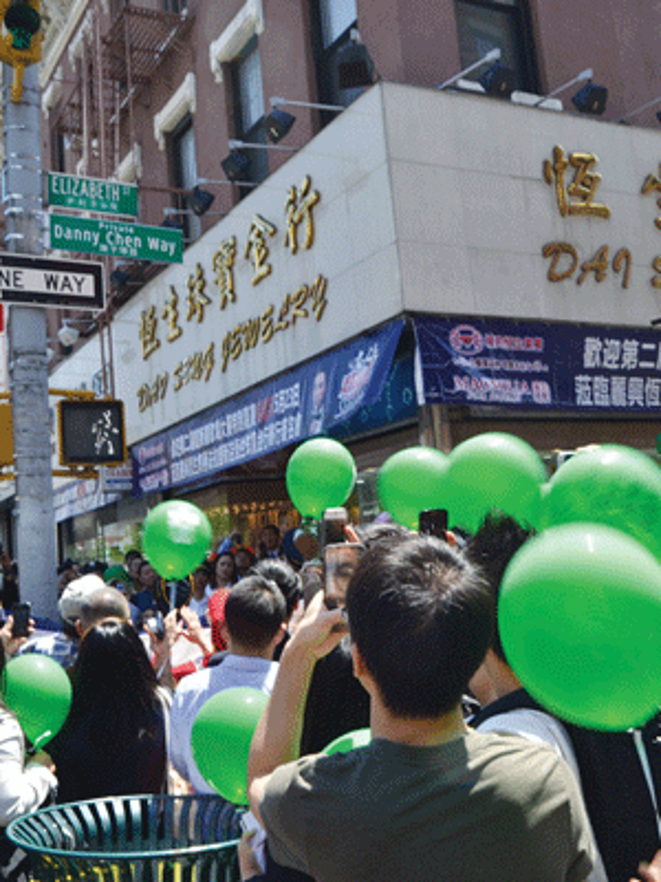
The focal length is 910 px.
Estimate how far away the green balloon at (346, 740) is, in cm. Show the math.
Opposite edges: (321, 752), (371, 734)
True span ≈ 11.7 cm
Span in the image = sqrt((371 - 321)^2 + (752 - 734)^2) = 53 px
Distance = focal length * true span / span in the image = 910 * 11.7 / 53 = 200.9 cm
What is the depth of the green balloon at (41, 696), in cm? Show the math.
Opposite edges: (37, 653), (37, 751)
True span ≈ 34.9 cm
Span in the image = 751 - 653 = 98 px
Distance = focal length * true span / span in the image = 910 * 34.9 / 98 = 324.1 cm
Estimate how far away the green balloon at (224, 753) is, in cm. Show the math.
Opposite edges: (252, 687), (230, 802)
True span ≈ 33.1 cm
Span in the image = sqrt((252 - 230)^2 + (802 - 687)^2) = 117 px
Distance = focal length * true span / span in the image = 910 * 33.1 / 117 = 257.4 cm
